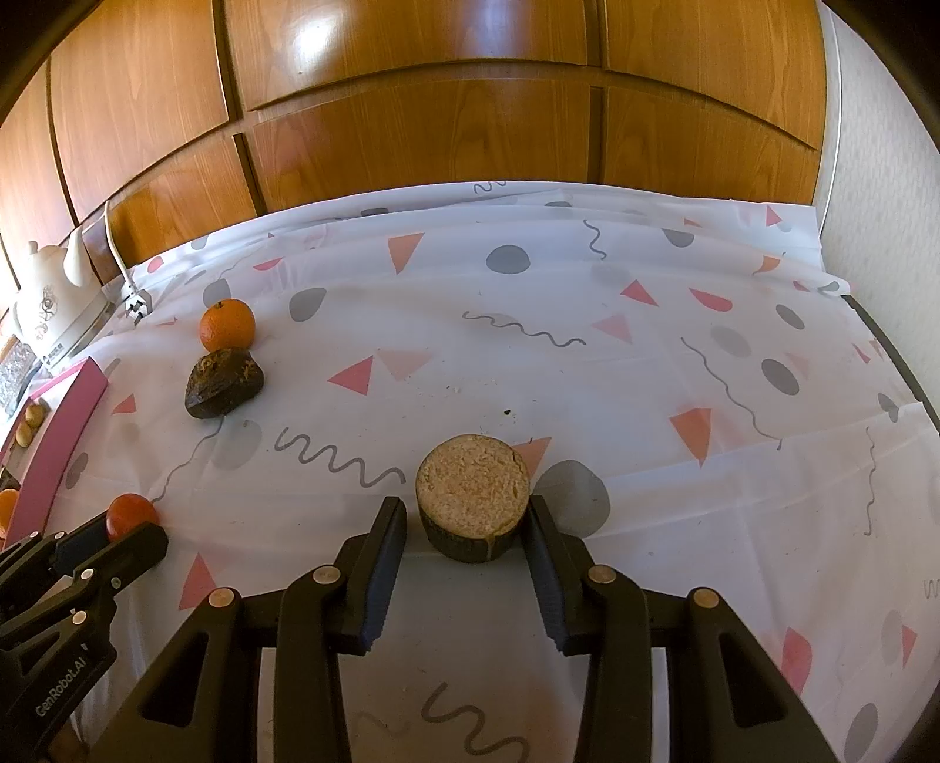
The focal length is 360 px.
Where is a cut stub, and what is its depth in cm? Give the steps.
Location: (471, 483)
Edge pixels: (472, 434), (472, 562)
Span in pixels = 562 - 434 = 128 px
Physical span ~ 4.0 cm
Depth = focal length * physical span / span in pixels = 360 * 4.0 / 128 = 11.2 cm
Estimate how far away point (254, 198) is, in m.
0.322
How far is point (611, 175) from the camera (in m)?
0.314
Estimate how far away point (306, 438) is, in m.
0.150
